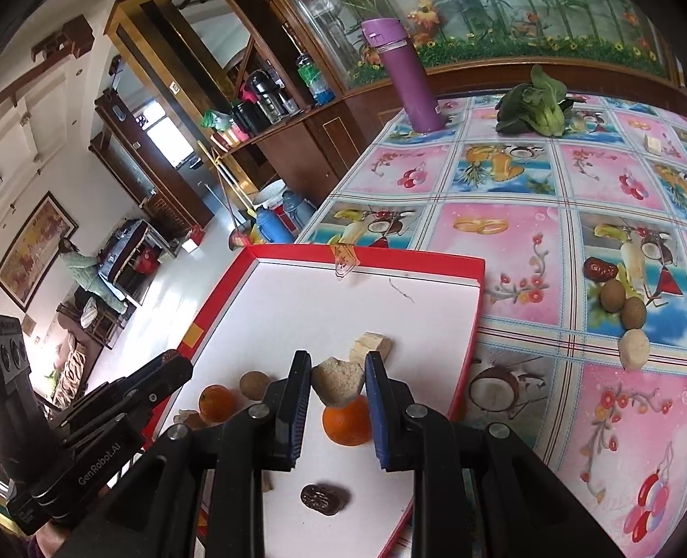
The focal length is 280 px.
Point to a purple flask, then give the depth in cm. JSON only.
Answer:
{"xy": [408, 84], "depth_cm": 35.9}

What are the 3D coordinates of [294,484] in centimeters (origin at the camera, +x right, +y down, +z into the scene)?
(-3.3, 13.8, 14.5)

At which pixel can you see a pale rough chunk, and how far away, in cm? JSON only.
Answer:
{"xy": [337, 382], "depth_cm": 11.0}

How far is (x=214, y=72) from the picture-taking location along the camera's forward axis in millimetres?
1473

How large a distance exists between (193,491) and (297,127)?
4.957 feet

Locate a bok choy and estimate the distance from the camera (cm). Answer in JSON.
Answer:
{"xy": [537, 103], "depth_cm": 23.0}

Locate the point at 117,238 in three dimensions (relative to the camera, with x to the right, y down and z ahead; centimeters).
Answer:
(-319.0, -60.5, 288.4)

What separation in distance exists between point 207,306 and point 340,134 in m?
1.341

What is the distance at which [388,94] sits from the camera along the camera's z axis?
1086mm

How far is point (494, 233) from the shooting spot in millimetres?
220

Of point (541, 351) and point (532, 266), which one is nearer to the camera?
point (541, 351)

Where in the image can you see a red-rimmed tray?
(472, 298)

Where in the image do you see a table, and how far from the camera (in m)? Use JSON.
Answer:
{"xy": [510, 200], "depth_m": 0.232}

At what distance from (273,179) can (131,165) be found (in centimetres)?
298.0

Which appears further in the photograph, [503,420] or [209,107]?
[209,107]

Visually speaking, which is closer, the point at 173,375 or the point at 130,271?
the point at 173,375

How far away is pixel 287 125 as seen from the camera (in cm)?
128.5

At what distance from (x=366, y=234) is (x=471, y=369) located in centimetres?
18.6

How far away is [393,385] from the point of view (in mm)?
95

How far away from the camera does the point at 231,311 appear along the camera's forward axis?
29.3cm

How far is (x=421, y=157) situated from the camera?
14.25 inches

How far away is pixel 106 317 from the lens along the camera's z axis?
2663 millimetres
